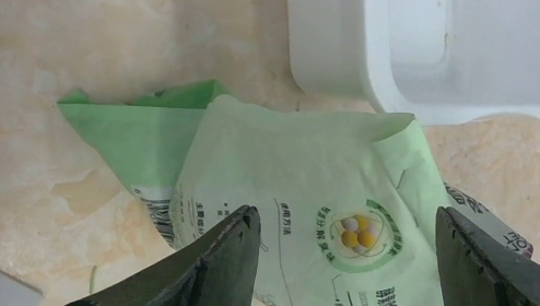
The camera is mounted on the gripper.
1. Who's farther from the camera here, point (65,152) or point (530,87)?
point (530,87)
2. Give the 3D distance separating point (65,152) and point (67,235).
57 millimetres
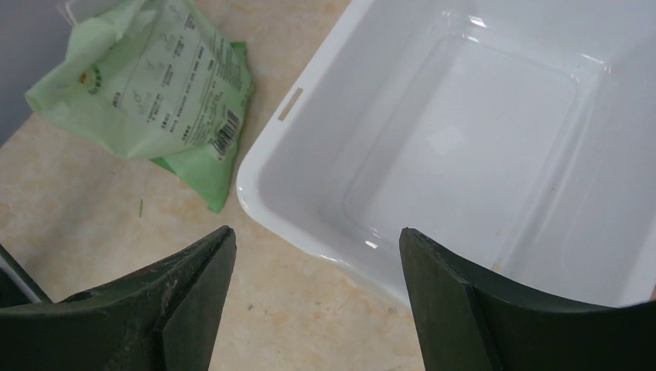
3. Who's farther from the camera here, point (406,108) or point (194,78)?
point (406,108)
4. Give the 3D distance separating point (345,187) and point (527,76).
284 millimetres
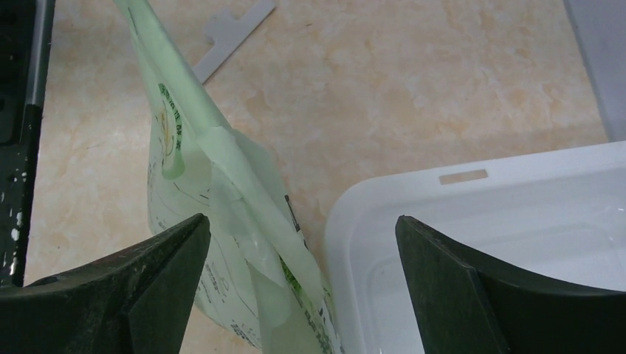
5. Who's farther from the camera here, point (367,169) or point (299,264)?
point (367,169)
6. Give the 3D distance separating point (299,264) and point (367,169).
281 millimetres
